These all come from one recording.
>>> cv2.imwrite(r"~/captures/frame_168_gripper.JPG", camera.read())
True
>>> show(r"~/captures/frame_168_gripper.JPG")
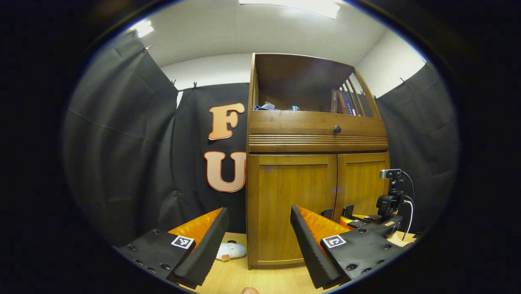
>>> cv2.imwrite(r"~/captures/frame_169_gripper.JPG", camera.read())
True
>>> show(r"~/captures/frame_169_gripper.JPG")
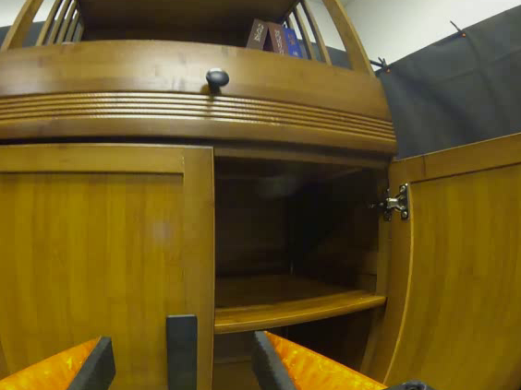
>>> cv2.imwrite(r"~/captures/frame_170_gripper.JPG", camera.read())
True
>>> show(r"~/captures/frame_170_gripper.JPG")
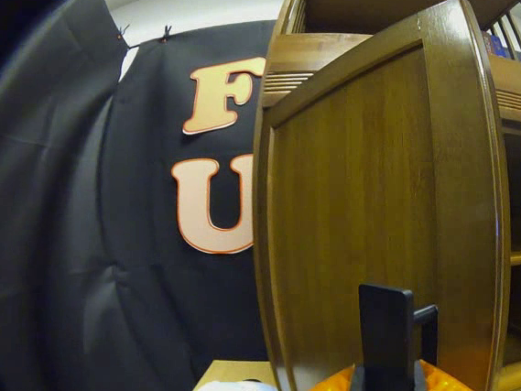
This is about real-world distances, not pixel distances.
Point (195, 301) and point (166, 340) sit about 19.3 cm from each other.
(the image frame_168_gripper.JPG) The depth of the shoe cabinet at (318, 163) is 35.5 cm.
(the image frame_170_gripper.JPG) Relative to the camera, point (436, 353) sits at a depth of 11.3 cm.
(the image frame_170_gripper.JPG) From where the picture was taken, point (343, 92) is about 22.7 cm away.
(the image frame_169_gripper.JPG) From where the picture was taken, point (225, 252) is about 61.3 cm away.
